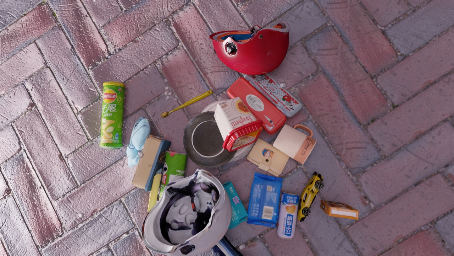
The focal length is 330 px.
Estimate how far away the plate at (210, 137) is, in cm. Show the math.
Edge pixels: (192, 118), (219, 166)
Physical span: about 17.1 cm
Span in pixels = sqrt((219 - 192)^2 + (166 - 118)^2) = 55 px
Depth = focal length * physical span / span in pixels = 330 * 17.1 / 55 = 102.6 cm
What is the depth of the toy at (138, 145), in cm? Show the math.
Edge pixels: (147, 118), (128, 165)
Physical span: about 16.2 cm
Span in pixels = sqrt((147 - 128)^2 + (165 - 118)^2) = 51 px
Depth = focal length * physical span / span in pixels = 330 * 16.2 / 51 = 104.8 cm
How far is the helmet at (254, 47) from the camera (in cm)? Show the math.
Edge pixels: (213, 46), (289, 32)
Physical span: about 23.5 cm
Span in pixels = sqrt((289 - 213)^2 + (46 - 32)^2) = 77 px
Depth = focal length * physical span / span in pixels = 330 * 23.5 / 77 = 100.7 cm
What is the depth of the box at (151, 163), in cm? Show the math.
Edge pixels: (159, 138), (141, 189)
Physical span: about 17.2 cm
Span in pixels = sqrt((159 - 141)^2 + (189 - 138)^2) = 54 px
Depth = focal length * physical span / span in pixels = 330 * 17.2 / 54 = 105.1 cm
